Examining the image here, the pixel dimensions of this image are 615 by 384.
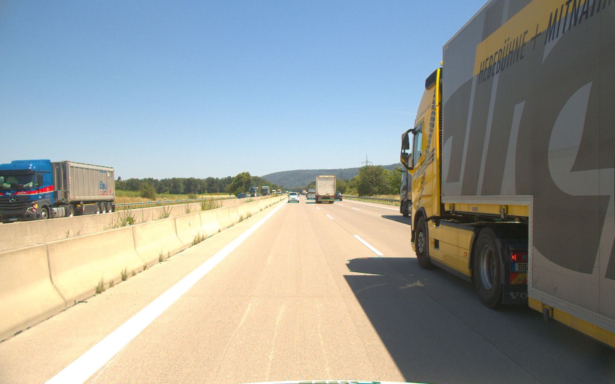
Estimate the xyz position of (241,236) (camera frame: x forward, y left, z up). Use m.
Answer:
(17.80, 2.45, -1.55)

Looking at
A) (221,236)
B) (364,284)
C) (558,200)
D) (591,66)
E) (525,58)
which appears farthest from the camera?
(221,236)

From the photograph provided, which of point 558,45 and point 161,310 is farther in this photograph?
point 161,310

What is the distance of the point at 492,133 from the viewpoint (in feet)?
23.0

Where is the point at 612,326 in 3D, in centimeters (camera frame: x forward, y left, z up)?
(435, -252, -110)

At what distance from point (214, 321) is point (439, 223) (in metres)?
5.09

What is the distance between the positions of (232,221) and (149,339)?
1856 cm

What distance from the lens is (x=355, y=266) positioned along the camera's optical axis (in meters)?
10.7

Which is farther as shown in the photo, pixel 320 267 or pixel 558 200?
pixel 320 267

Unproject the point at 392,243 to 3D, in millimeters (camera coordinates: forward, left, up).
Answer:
(15607, -2416, -1571)

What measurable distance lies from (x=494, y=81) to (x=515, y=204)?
169cm

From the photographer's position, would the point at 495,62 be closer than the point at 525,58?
No

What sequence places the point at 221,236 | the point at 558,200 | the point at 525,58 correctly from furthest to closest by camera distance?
the point at 221,236 > the point at 525,58 > the point at 558,200

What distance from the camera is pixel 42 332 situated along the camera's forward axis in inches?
222

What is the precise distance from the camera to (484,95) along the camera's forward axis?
24.0 ft

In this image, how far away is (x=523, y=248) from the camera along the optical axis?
611 centimetres

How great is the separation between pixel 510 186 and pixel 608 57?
2265 mm

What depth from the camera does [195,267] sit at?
10453mm

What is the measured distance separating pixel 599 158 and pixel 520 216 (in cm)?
180

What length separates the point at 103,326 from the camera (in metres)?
5.83

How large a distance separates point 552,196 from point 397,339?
2129mm

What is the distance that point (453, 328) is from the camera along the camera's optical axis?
5875 mm

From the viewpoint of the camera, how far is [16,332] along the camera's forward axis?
17.9 ft
